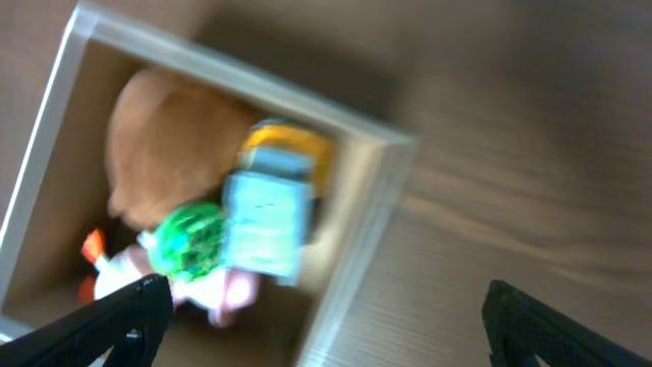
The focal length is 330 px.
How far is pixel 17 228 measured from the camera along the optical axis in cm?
19.0

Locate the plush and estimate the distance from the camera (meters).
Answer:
[163,153], 0.194 meters

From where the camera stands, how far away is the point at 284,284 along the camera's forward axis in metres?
0.284

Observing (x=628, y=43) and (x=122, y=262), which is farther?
(x=628, y=43)

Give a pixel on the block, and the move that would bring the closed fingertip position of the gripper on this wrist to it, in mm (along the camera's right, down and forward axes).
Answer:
(267, 220), offset (-35, -11, 113)

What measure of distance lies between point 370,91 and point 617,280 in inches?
10.11

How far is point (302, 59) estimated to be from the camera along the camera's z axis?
0.270 meters

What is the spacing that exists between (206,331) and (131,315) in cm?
22.4

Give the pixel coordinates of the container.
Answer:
(363, 245)

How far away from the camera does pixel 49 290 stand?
0.232 metres

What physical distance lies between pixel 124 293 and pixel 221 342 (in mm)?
219

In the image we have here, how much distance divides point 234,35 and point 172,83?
0.090 meters

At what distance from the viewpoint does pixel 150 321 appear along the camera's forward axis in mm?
88

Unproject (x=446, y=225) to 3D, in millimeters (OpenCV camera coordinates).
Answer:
(103, 36, 274)

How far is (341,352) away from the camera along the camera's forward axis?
0.286 metres

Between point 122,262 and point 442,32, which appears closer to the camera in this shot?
point 122,262

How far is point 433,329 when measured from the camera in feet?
0.919

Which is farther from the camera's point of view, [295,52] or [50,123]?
[295,52]

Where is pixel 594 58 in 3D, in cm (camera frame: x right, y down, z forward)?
(21.5, -9.8, 25.9)

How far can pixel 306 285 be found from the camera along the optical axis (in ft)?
0.928
